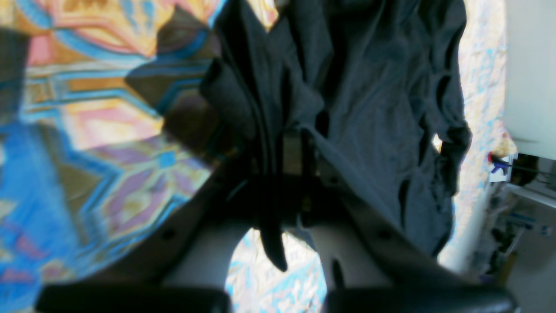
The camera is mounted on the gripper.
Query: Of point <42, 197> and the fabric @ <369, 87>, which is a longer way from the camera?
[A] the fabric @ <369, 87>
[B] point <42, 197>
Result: [A] the fabric @ <369, 87>
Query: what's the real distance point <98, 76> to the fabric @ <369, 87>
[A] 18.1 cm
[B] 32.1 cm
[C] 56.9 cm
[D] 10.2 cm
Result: [A] 18.1 cm
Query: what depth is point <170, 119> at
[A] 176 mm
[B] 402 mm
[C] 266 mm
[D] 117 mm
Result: [D] 117 mm
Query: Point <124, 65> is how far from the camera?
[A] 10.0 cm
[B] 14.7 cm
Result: [A] 10.0 cm
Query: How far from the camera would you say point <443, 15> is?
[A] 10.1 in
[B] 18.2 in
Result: [A] 10.1 in
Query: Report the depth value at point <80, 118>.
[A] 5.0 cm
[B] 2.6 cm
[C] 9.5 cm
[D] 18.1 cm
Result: [C] 9.5 cm
